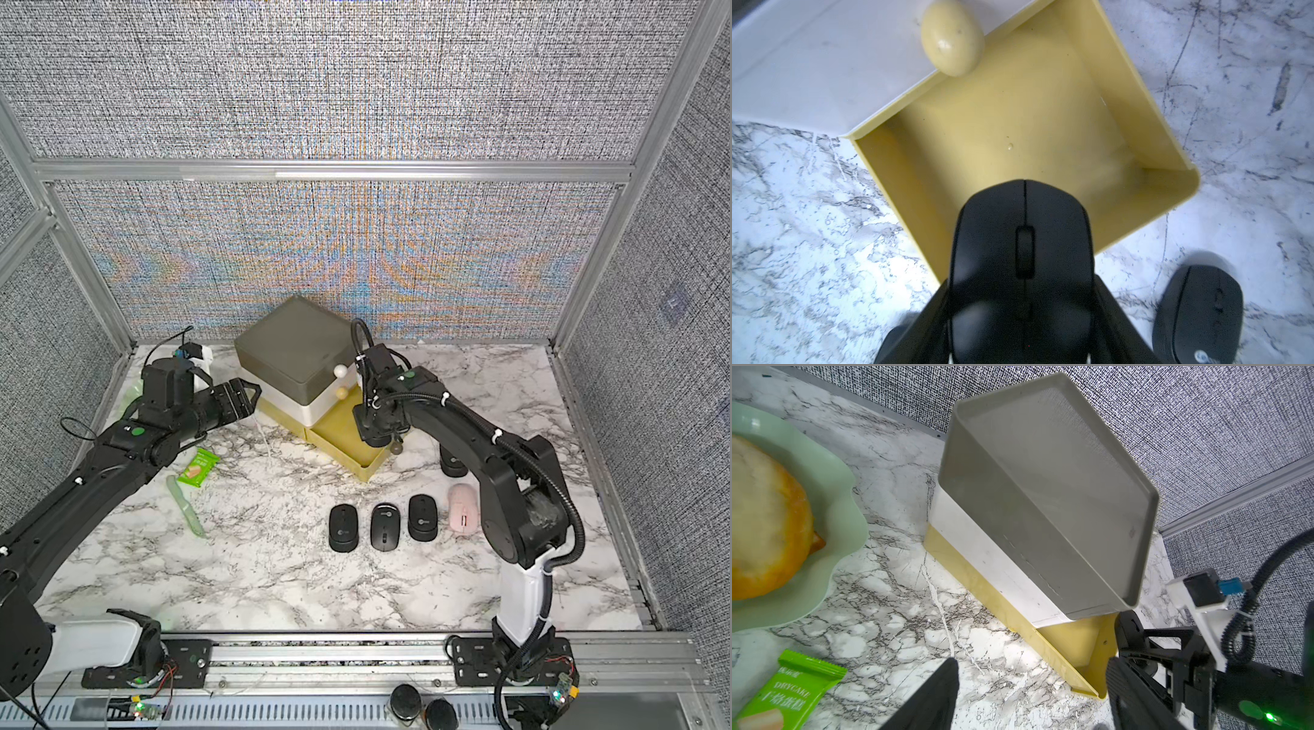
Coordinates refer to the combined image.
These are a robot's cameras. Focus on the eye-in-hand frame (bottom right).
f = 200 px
In this image, the green plate seen at <836, 498> sits on the gripper's left.
Moving straight along its axis, the tool tip reaches the level of the green plate seen at <836, 498> after 16 cm.
